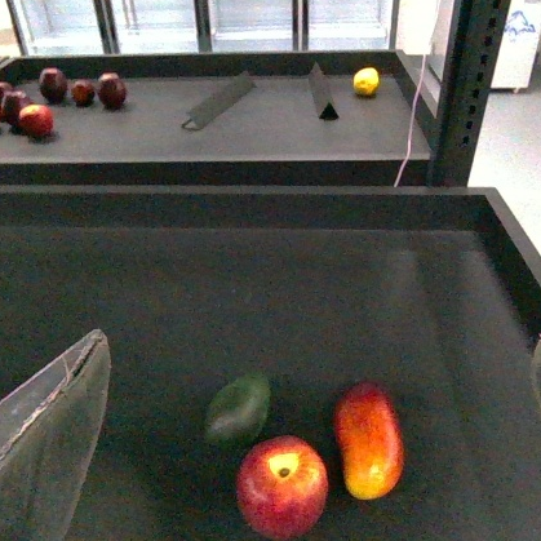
**Question:** If the red-orange-yellow mango were turned to face the red apple, would it be facing to the right or left in the photo?
**Answer:** left

**Question:** If the red-orange-yellow mango is dragged toward the red apple, which side of the red-orange-yellow mango leads, left or right?
**Answer:** left

